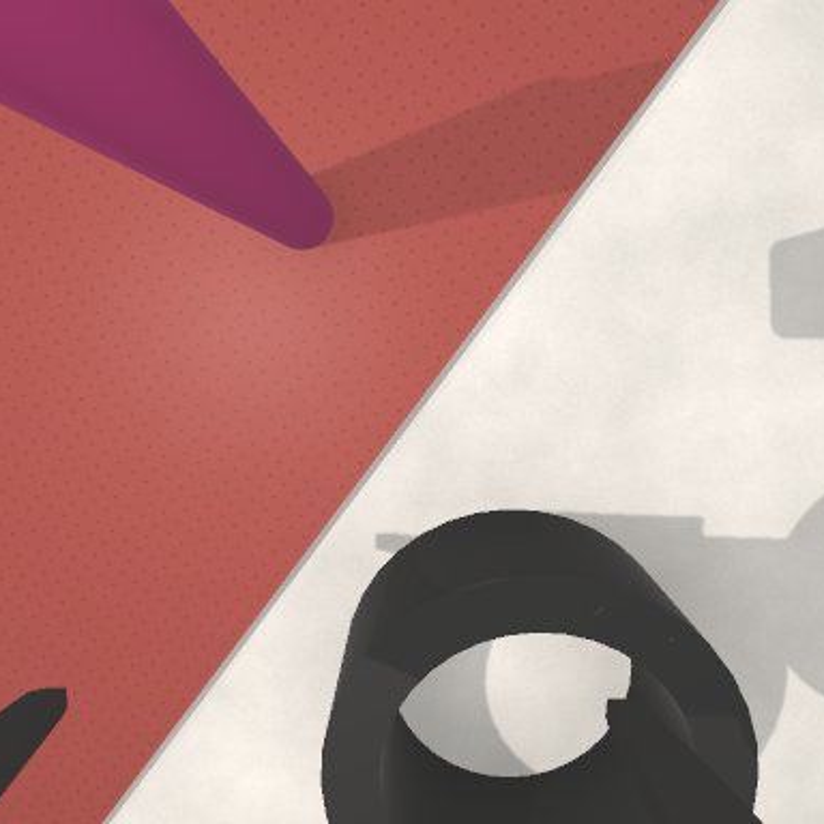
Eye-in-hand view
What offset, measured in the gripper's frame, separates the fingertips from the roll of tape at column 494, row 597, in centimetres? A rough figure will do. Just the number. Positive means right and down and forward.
(3, 0, 4)
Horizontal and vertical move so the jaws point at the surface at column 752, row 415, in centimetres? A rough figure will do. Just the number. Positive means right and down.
(11, -3)
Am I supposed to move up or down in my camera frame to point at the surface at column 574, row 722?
down
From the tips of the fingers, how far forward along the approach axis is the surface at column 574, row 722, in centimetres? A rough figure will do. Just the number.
8
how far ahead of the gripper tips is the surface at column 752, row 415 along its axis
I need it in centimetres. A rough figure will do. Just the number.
8
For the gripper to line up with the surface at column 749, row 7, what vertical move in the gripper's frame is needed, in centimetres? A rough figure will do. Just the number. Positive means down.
-14
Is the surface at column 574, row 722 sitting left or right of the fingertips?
right
